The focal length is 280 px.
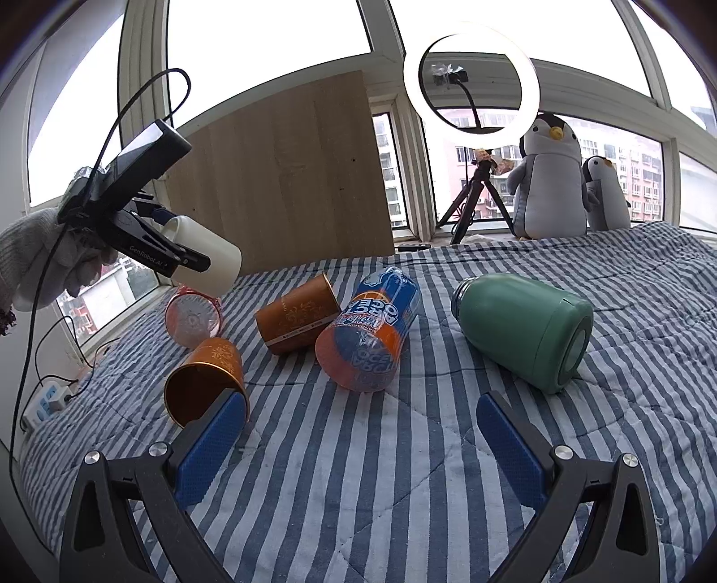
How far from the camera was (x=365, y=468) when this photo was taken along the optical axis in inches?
6.12

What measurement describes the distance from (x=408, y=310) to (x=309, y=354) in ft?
0.364

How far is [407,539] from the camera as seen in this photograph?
0.353 ft

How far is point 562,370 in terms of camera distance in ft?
0.489

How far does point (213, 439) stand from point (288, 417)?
0.135m

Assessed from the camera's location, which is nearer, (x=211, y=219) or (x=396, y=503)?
(x=396, y=503)

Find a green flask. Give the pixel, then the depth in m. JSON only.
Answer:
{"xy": [524, 332], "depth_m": 0.165}

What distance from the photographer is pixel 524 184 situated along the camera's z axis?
0.458m

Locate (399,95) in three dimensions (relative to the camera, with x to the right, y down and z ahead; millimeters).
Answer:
(82, -442, 436)

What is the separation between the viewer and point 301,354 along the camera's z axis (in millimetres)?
282

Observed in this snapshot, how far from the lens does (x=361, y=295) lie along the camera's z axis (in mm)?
240

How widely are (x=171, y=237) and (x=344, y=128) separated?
399 millimetres

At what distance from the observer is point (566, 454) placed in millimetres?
59

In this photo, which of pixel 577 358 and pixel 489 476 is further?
pixel 577 358

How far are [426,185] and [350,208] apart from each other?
7.08 inches

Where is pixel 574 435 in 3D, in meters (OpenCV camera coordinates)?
(0.143, 0.082, 0.129)

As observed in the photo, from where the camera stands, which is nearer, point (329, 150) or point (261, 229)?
point (329, 150)

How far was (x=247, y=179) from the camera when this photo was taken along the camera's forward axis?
51.4 centimetres
